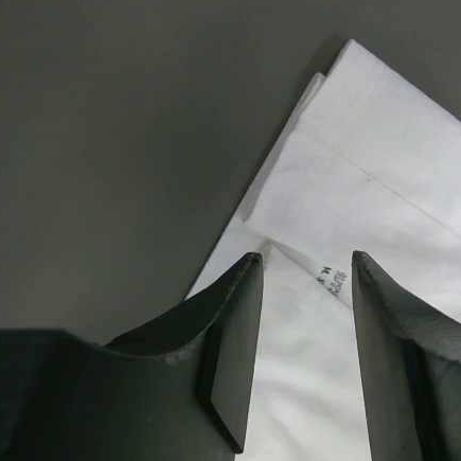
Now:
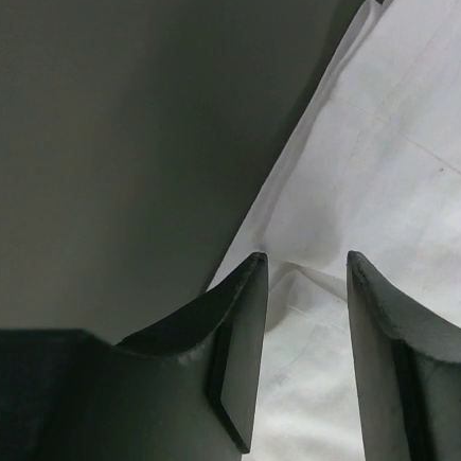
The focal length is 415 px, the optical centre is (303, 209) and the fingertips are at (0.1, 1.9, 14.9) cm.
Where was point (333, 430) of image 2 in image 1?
[298, 375]
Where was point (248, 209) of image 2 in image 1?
[238, 203]
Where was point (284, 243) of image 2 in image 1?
[263, 224]
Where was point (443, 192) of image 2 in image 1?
[371, 196]
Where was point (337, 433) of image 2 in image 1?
[301, 379]
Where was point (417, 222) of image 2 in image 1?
[354, 216]
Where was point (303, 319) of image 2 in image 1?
[276, 281]
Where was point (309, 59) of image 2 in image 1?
[281, 106]
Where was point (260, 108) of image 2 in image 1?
[250, 134]
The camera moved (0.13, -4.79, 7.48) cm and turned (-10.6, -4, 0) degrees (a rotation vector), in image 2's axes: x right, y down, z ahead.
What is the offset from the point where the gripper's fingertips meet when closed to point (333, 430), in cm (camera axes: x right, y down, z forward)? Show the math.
In image 1: (298, 375)
Lens distortion: small
Corrected for the turn = (298, 375) rotated by (10.6, 4, 0) degrees = (327, 291)
Shift in y = 291 - 430 = -139 px
Pixels from centre = 291 - 209 = 82 px
Depth = (focal length * move down - pixels from centre * move ahead) / shift = (415 * (-4.79) - 82 * 7.48) / (-139) = (-1987.85 - 613.36) / (-139) = -2601.21 / (-139) = 18.7 cm
Right of the camera = (x - centre x) * depth / focal length = (333 - 303) * 18.7 / 415 = 1.4 cm
Down from the camera = (y - centre y) * depth / focal length = (430 - 209) * 18.7 / 415 = 10.0 cm
Offset = (right, down, depth) - fingertips = (1.4, 10.0, 18.7) - (0.1, 1.9, 14.9) = (1.3, 8.1, 3.8) cm
Between the fingers? no
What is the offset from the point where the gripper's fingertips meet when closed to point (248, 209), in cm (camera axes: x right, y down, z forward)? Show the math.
In image 1: (238, 203)
Lens distortion: small
Corrected for the turn = (238, 203) rotated by (10.6, 4, 0) degrees = (266, 125)
Shift in y = 125 - 209 = -84 px
Pixels from centre = 125 - 209 = -84 px
Depth = (focal length * move down - pixels from centre * move ahead) / shift = (415 * (-4.79) - (-84) * 7.48) / (-84) = (-1987.85 - (-628.32)) / (-84) = -1359.53 / (-84) = 16.2 cm
Right of the camera = (x - centre x) * depth / focal length = (248 - 303) * 16.2 / 415 = -2.1 cm
Down from the camera = (y - centre y) * depth / focal length = (209 - 209) * 16.2 / 415 = 0.0 cm
Offset = (right, down, depth) - fingertips = (-2.1, 0.0, 16.2) - (0.1, 1.9, 14.9) = (-2.2, -1.9, 1.3) cm
Between the fingers? no
